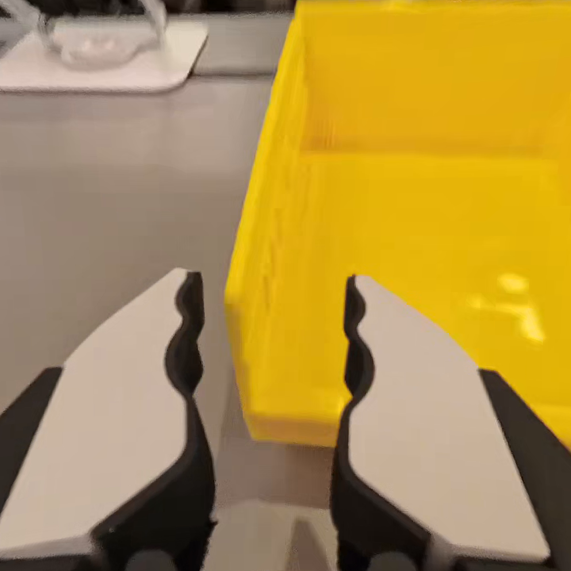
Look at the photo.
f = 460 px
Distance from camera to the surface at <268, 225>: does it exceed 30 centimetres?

nope

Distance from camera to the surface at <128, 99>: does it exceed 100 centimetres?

nope

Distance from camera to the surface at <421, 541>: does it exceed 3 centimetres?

yep

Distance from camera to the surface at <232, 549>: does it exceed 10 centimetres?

yep

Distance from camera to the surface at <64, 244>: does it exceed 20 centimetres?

yep

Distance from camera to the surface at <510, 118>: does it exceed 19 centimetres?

yep

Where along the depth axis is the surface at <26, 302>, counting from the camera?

approx. 29.0 centimetres

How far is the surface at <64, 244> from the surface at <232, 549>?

approx. 23.9 centimetres

